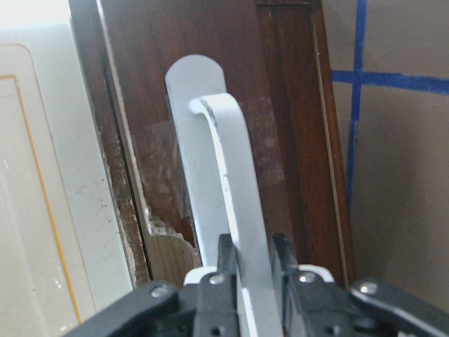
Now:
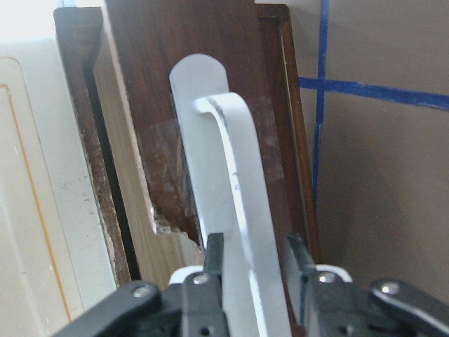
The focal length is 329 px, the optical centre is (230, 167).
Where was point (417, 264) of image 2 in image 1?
out of view
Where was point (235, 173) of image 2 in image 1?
moved
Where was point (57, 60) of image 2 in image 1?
[72, 48]
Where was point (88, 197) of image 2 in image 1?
[106, 203]
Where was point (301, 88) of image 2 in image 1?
[334, 81]
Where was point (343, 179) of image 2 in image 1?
[383, 180]
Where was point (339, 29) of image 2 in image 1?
[383, 14]
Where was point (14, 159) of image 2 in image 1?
[23, 160]
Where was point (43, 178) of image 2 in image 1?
[55, 182]
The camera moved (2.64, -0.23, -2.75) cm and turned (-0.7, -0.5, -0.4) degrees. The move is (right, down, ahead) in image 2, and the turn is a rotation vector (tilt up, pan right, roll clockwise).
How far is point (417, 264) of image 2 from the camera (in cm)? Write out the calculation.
In image 1: out of view, so can't triangulate
Depth ≈ 25.1 cm
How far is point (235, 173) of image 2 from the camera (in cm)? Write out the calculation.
In image 1: it moved, so can't triangulate
Depth ≈ 13.7 cm
